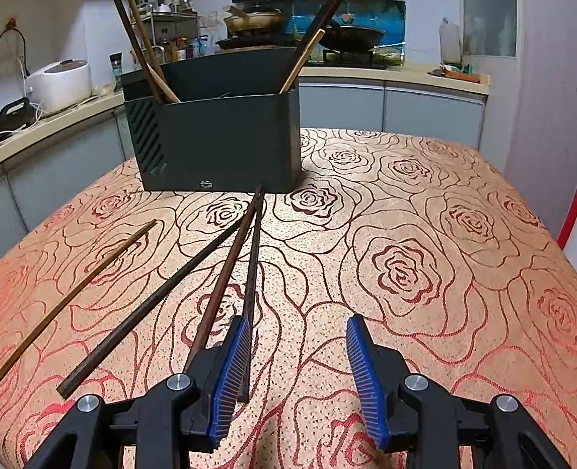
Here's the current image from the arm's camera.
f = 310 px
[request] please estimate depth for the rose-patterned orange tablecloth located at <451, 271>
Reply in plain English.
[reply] The camera is separated from the rose-patterned orange tablecloth located at <451, 271> by 8.9 in.
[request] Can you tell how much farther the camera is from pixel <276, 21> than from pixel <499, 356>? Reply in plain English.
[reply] Compared with pixel <499, 356>, pixel <276, 21> is farther from the lens by 39.8 in.
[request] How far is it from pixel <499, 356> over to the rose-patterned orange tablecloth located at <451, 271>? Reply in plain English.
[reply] Pixel <499, 356> and the rose-patterned orange tablecloth located at <451, 271> are 3.4 in apart.
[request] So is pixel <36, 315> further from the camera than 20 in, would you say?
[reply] No.
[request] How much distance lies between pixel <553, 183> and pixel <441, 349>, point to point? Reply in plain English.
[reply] distance from pixel <553, 183> to pixel <441, 349> is roughly 37.5 in
